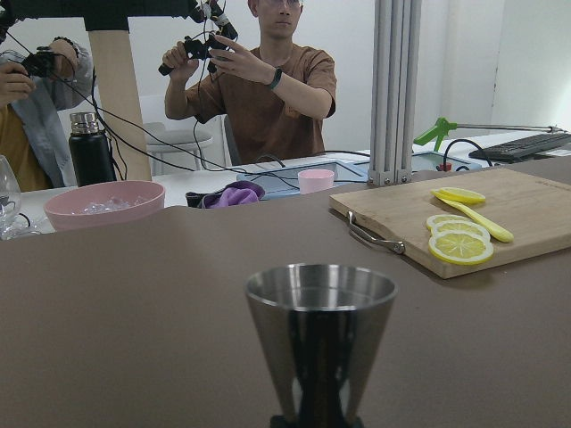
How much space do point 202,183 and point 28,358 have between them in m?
0.85

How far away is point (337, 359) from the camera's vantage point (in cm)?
13.4

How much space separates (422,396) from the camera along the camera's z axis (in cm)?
25.8

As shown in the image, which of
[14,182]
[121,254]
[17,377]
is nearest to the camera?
[17,377]

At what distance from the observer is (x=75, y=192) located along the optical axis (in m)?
0.77

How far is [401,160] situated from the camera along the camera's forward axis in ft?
2.18

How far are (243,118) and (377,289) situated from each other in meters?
1.46

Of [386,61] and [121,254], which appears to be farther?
[386,61]

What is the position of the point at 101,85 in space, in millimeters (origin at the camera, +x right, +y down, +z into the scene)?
(-469, -333, 1051)

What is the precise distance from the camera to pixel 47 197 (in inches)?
41.92

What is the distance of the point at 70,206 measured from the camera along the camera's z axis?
0.75 metres

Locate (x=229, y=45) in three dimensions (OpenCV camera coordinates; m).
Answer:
(-0.157, -0.480, 1.160)

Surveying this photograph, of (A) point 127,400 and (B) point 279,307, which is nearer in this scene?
(B) point 279,307

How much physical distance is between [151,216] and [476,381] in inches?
18.04

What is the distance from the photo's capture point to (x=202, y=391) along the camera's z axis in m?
0.27

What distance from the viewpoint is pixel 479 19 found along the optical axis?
2.31m

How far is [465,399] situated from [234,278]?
0.762 ft

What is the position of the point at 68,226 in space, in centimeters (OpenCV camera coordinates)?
(-33.4, 1.6, 63.6)

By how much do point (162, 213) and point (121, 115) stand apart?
61.8 centimetres

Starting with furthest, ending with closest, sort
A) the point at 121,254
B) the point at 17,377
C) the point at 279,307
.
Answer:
the point at 121,254 > the point at 17,377 > the point at 279,307

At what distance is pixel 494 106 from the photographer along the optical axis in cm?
233.3

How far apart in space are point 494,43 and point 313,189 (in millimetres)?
1986

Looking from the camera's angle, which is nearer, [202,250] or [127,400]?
[127,400]
